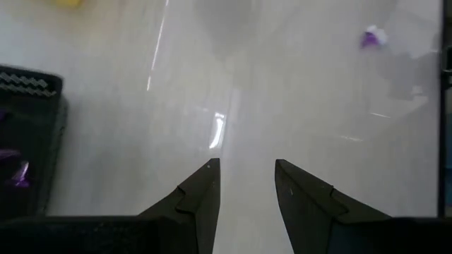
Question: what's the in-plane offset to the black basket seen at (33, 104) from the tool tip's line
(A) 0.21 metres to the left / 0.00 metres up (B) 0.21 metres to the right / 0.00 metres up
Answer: A

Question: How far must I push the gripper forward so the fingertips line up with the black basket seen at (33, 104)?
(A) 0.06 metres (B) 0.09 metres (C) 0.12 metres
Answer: C

